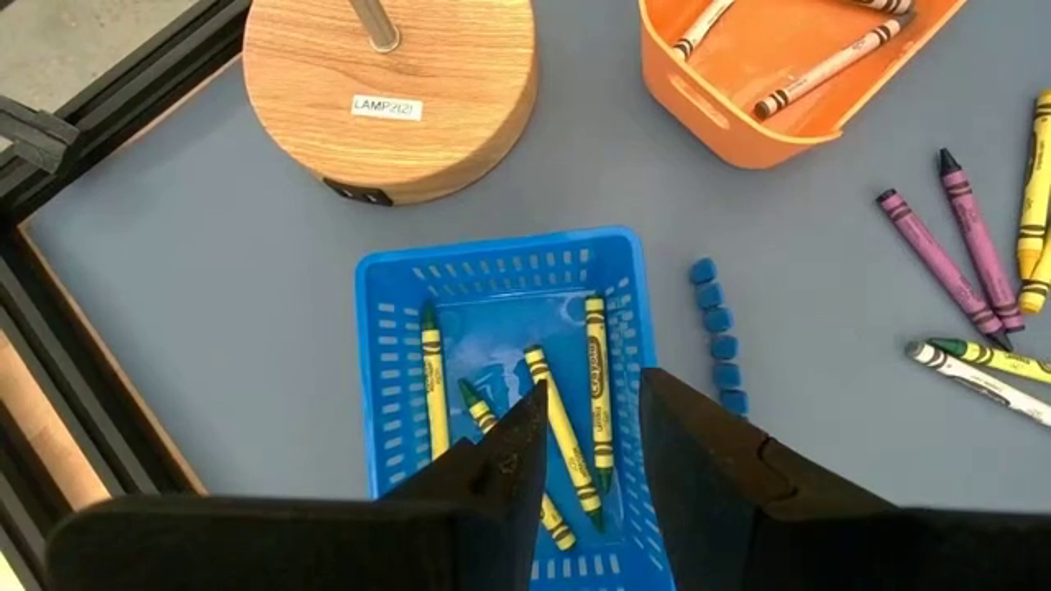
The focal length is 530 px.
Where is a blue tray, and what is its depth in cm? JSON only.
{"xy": [509, 286], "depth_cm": 24.8}
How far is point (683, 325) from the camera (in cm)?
25.7
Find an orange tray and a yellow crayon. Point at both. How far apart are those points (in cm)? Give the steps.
Orange tray: at (772, 38), depth ≈ 26.6 cm
Yellow crayon: at (534, 353), depth ≈ 25.2 cm
Difference across the image ≈ 19.8 cm
Depth difference = 26.6 − 25.2 = 1.4 cm
Distance = √(difference across the image² + depth difference²) = √(19.8² + 1.4²) = 19.8 cm
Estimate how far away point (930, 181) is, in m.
0.257
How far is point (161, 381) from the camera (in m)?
0.268
